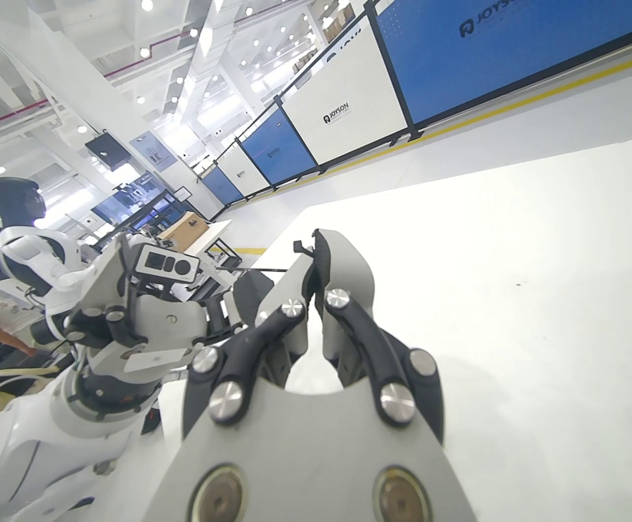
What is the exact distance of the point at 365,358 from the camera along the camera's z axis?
0.230ft

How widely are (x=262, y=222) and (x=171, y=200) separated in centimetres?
178.3

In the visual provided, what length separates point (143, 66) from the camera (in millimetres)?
3812

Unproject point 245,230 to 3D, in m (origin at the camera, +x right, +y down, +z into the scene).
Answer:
(-1.119, -0.303, 3.352)

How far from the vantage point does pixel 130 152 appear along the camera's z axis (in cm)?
389.4

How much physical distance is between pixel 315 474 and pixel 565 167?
1.362 feet

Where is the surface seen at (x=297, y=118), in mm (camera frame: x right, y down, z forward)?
(-297, -1742, 2939)

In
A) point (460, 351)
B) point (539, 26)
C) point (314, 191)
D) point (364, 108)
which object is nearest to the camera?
point (460, 351)

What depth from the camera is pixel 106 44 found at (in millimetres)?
3408

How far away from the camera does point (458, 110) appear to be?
200.5 centimetres

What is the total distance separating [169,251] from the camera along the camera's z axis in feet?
0.815

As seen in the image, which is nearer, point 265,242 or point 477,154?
point 477,154

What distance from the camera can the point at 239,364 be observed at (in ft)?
0.210

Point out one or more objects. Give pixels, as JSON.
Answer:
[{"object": "strap", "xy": [266, 270]}]

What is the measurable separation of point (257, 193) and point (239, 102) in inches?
90.77

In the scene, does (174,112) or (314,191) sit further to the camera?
(174,112)

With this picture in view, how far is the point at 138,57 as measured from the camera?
3.694 meters

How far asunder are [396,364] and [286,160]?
381.4cm
